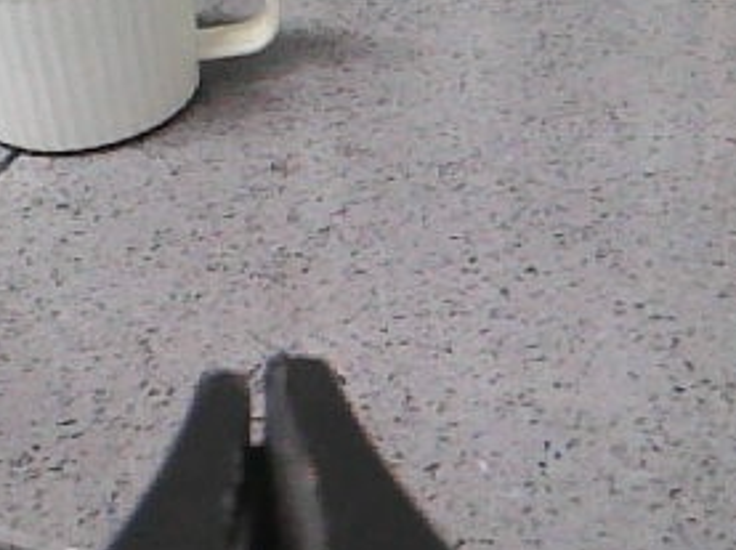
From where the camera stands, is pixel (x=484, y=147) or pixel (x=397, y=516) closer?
Pixel (x=397, y=516)

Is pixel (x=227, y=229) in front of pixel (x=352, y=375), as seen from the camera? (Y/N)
N

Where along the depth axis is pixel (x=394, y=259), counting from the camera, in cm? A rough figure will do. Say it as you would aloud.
Thirty-four centimetres

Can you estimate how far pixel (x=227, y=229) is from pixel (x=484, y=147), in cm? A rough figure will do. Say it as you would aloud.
Eight centimetres

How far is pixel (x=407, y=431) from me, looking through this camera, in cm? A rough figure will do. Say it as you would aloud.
Twenty-nine centimetres

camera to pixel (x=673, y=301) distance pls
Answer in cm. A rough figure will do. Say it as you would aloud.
Thirty-two centimetres

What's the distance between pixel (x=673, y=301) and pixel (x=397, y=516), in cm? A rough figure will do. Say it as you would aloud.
Twenty-four centimetres

